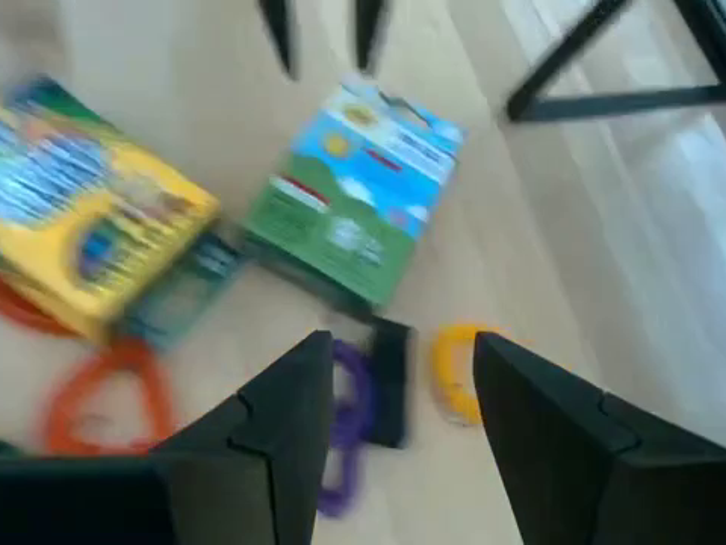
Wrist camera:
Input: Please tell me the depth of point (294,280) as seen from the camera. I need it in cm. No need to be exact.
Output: 24 centimetres
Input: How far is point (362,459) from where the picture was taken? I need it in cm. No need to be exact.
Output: 22 centimetres
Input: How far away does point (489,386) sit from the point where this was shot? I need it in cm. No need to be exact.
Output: 10 centimetres
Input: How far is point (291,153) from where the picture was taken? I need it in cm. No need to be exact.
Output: 23 centimetres
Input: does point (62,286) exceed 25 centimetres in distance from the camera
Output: no
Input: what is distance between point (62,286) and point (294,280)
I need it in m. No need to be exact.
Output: 0.10 metres
